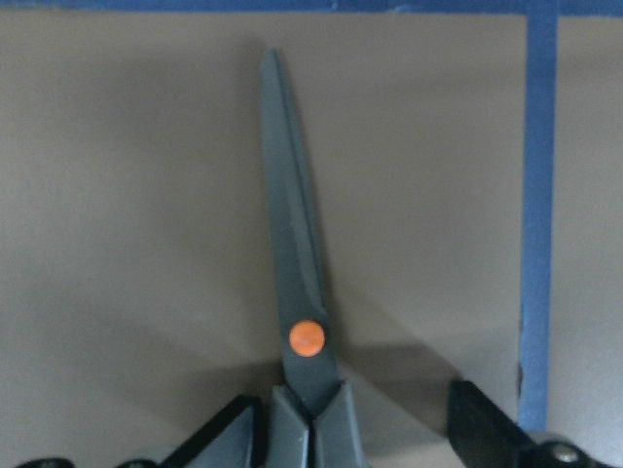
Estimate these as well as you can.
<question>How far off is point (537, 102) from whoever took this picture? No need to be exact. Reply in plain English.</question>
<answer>About 14 cm.</answer>
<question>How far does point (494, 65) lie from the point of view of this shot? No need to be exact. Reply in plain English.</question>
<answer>14 cm.</answer>
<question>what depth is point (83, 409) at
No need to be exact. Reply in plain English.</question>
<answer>Close to 13 cm.</answer>
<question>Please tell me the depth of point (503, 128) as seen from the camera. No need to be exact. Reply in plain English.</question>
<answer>It's roughly 14 cm from the lens.</answer>
